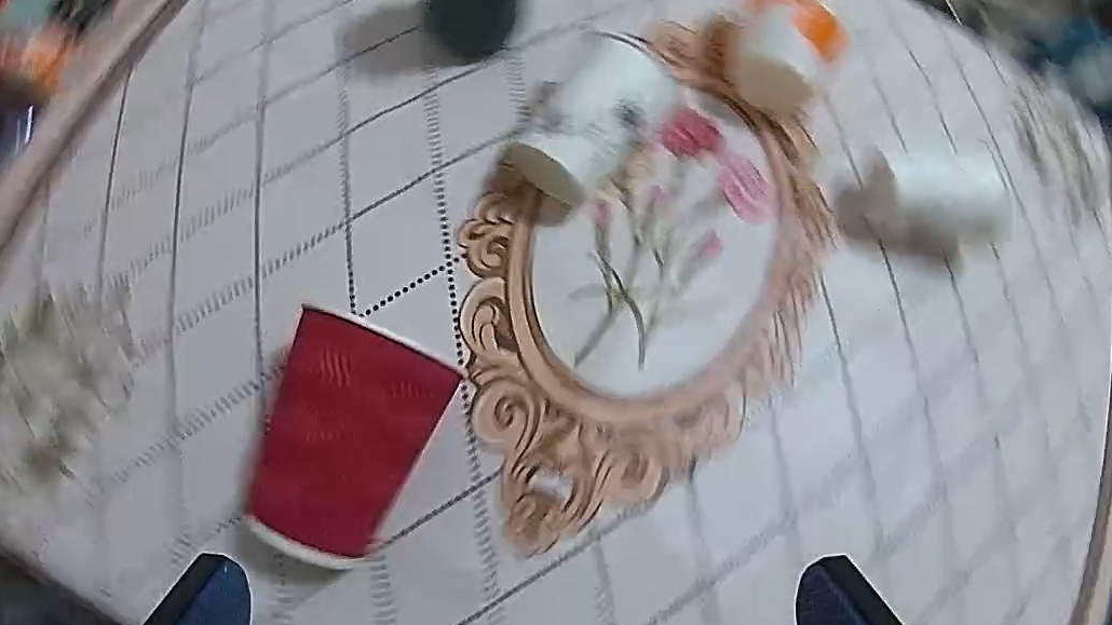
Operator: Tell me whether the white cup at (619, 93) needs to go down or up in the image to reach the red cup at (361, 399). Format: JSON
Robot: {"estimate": "down"}
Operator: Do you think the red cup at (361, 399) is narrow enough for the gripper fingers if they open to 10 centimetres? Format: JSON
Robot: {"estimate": true}
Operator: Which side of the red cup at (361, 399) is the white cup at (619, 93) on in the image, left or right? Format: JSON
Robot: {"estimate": "right"}
